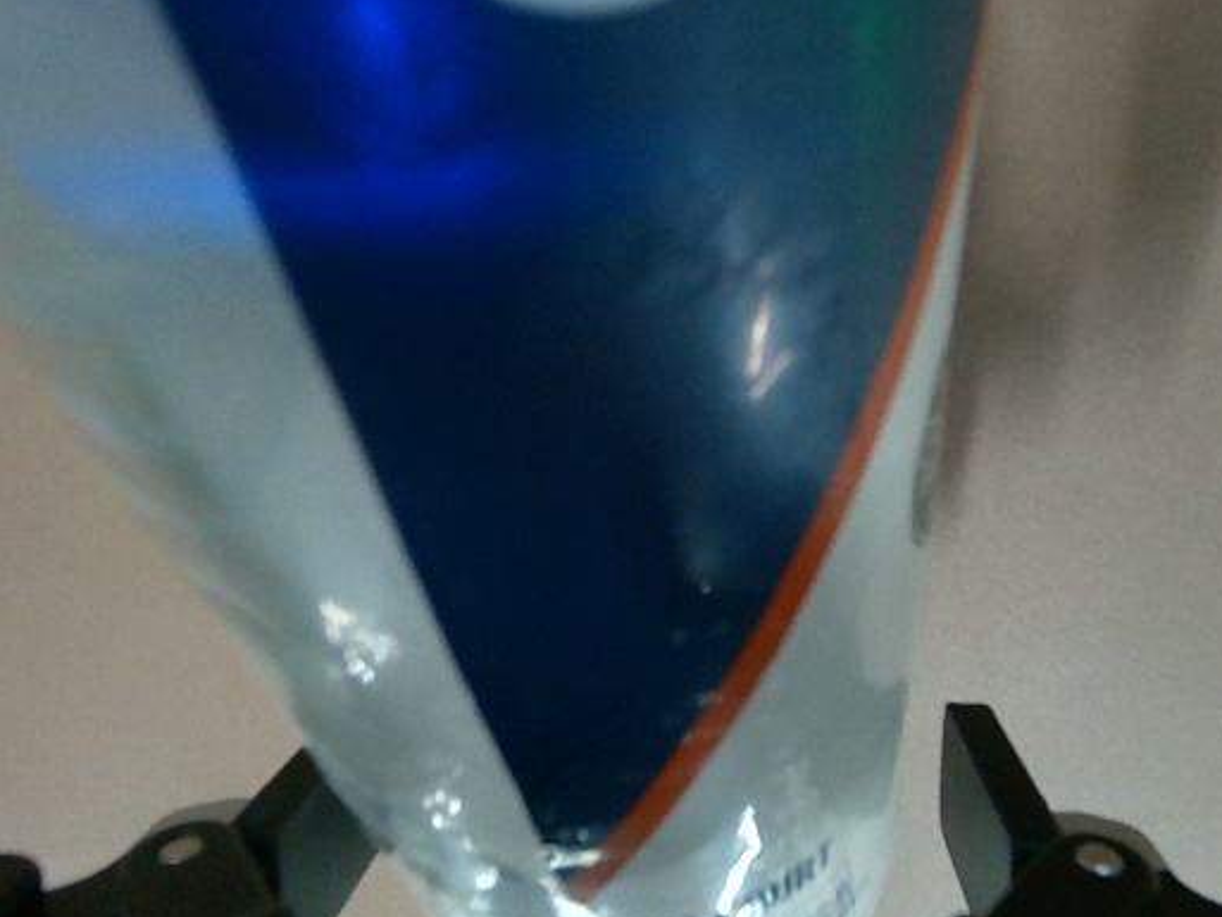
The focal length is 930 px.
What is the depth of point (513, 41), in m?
0.087
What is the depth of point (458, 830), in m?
0.101
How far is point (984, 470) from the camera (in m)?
0.157
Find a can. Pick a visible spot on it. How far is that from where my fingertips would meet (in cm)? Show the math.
Where the fingertips would meet: pixel (671, 754), depth ≈ 16.4 cm
Can: pixel (672, 301), depth ≈ 10.2 cm
Forward = object depth − fingertip depth = 10.2 − 16.4 = -6.2 cm
Right of the fingertips ≈ 0.4 cm
Down from the fingertips ≈ -7.4 cm
Total distance = √(forward² + right² + down²) = √((-6.2)² + 0.4² + (-7.4)²) = 9.7 cm
